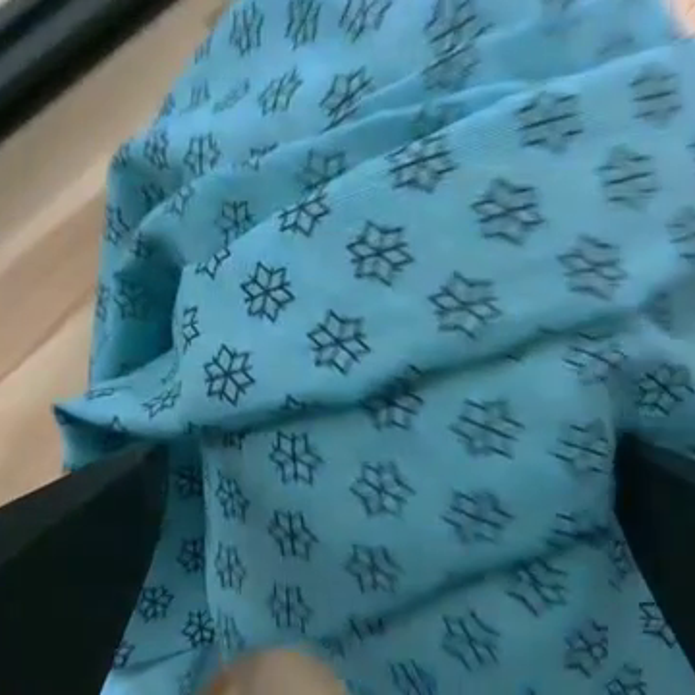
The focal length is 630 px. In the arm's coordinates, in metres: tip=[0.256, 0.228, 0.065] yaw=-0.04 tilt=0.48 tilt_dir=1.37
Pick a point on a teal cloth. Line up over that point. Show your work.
Teal cloth: pixel (446, 389)
Spot straight below the gripper: (393, 462)
Error right in the picture ≈ 0.006 m
Error up in the picture ≈ 0.012 m
Picture right, in the arm's axes = (cos(yaw), sin(yaw)) = (cos(-0.04), sin(-0.04)) = (0.999, -0.040)
Picture up, in the arm's axes = (-sin(yaw), cos(yaw)) = (0.040, 0.999)
Move = error right * picture right + error up * picture up = 0.006 * (0.999, -0.040) + 0.012 * (0.040, 0.999) = (0.006, 0.012) m
Target = tip + move = (0.256, 0.228) + (0.006, 0.012) = (0.262, 0.240) m
Distance to move = sqrt(0.006^2 + 0.012^2) = 0.013 m
Lined up before the move (within 0.02 m)? 0.013 < 0.02, so yes
